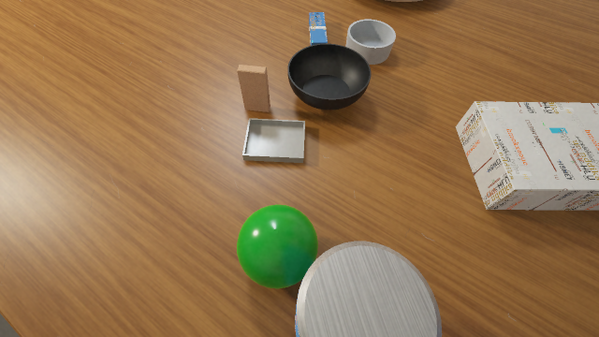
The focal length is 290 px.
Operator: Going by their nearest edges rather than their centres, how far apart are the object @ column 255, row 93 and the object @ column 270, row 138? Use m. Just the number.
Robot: 0.019
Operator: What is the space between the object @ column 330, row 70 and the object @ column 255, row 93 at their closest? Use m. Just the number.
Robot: 0.025
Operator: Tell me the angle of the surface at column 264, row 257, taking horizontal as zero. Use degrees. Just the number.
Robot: 36
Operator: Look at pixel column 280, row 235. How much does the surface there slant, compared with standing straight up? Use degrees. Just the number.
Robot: 82
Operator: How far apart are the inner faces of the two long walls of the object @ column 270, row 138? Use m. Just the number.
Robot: 0.050
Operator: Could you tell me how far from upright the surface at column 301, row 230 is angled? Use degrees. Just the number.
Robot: 53
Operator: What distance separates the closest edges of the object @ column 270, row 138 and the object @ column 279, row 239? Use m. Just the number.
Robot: 0.073
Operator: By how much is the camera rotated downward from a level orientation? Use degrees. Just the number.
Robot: 58
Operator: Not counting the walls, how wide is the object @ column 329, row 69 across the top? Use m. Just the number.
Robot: 0.096
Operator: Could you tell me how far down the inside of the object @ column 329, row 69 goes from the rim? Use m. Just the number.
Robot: 0.034
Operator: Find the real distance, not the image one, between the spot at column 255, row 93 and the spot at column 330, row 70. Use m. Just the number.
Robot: 0.115
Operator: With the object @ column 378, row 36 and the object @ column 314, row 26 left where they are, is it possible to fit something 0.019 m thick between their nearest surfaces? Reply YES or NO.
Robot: YES.
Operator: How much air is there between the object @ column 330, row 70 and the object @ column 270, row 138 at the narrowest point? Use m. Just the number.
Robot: 0.019
